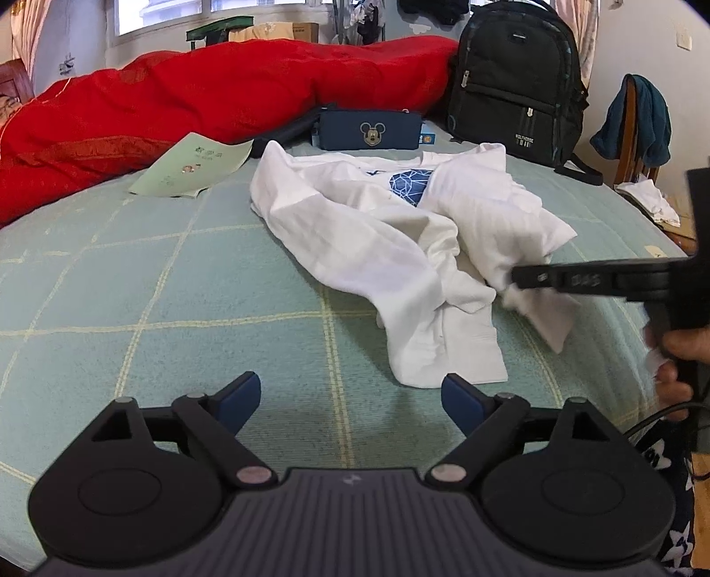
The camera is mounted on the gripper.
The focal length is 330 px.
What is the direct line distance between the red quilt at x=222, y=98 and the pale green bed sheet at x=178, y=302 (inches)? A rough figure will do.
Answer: Approximately 21 inches
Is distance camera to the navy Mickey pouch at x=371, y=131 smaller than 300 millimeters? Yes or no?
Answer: No
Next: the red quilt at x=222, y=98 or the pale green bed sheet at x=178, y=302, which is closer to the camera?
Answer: The pale green bed sheet
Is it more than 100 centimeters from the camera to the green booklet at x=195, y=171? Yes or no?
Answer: No
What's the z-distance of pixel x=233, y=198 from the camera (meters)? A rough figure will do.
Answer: Approximately 0.41 meters
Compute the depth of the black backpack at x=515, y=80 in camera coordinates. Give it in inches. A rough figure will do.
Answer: Approximately 22 inches
